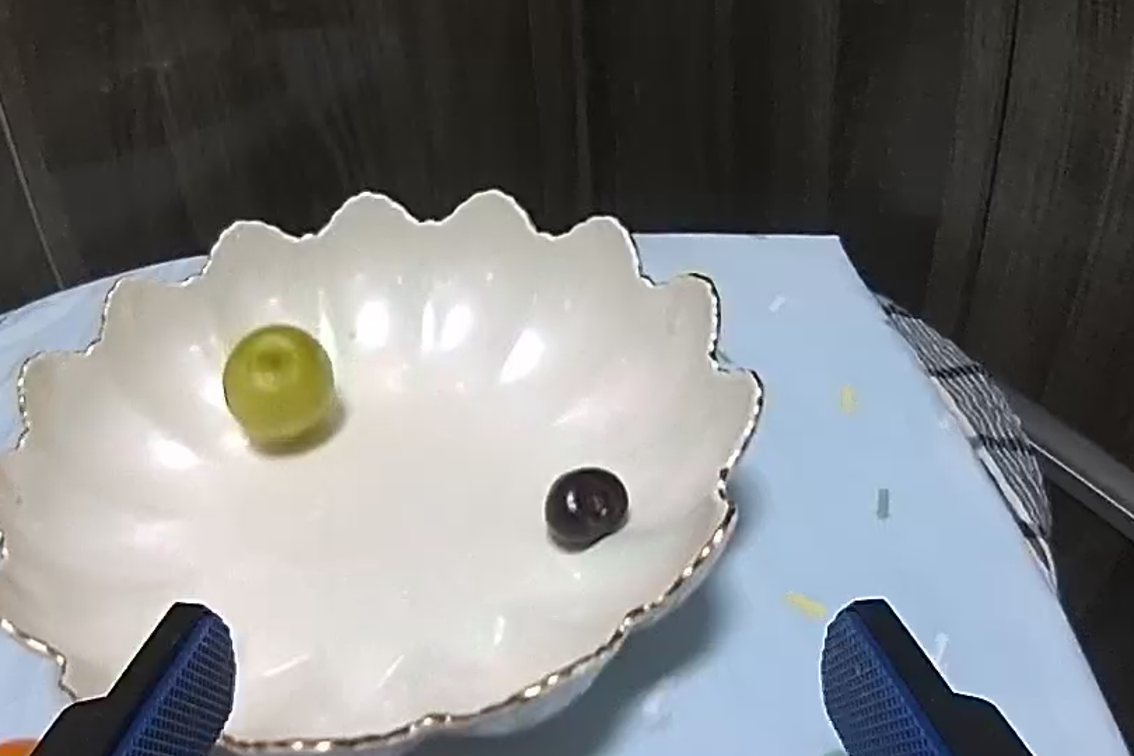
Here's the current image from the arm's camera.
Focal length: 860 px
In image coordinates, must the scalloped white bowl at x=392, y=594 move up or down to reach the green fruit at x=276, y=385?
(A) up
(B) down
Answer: (A) up
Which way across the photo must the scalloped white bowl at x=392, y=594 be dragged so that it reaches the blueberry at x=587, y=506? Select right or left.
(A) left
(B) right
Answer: (B) right
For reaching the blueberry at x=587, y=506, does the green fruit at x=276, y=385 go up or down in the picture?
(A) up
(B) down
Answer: (B) down
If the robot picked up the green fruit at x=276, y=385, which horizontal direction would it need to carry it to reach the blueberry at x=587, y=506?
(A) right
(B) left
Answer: (A) right
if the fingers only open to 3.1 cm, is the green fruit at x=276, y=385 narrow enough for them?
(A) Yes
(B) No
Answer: (B) No
